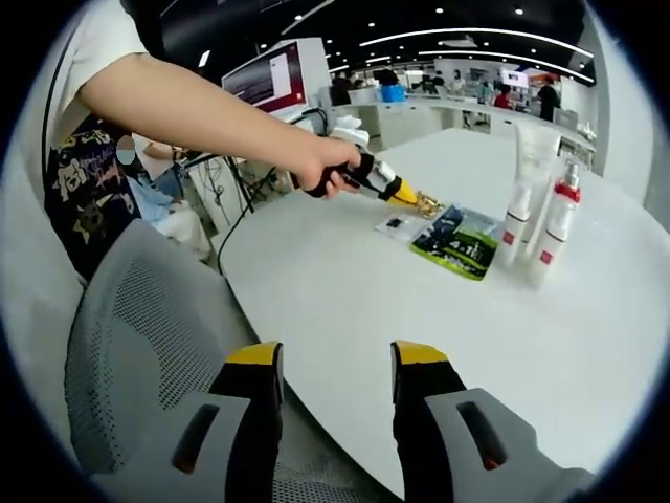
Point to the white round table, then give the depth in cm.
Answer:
(344,292), 26.9 cm

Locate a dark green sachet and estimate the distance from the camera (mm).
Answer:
(458, 242), 291 mm

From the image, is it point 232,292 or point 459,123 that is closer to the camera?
point 232,292

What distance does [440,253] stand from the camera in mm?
284

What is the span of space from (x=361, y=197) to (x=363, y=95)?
3.265m

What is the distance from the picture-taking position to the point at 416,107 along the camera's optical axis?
2.210m

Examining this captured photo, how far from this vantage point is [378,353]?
19.8 centimetres

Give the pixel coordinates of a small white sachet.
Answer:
(396,223)

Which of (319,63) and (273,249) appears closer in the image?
(273,249)

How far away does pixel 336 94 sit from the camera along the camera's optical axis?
3.219 m

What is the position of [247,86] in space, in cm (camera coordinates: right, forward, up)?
(-30.4, 55.9, 54.9)

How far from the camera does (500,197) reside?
370 mm

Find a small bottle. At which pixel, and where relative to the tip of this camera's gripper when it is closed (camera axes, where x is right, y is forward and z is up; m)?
[515,225], offset (0.193, 0.065, 0.081)

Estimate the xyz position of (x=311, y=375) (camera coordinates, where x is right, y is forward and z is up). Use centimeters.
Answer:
(-2.5, 19.2, -12.6)

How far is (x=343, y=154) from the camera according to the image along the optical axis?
30.1 centimetres

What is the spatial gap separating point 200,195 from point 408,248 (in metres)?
1.771

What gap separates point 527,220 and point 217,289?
416 millimetres

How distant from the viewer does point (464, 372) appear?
0.158 meters

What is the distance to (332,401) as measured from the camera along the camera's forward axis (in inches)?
6.58

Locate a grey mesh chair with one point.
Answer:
(136, 325)

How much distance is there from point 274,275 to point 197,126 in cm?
23.0

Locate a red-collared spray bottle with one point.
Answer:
[555,225]

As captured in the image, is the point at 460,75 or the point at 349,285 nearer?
the point at 349,285
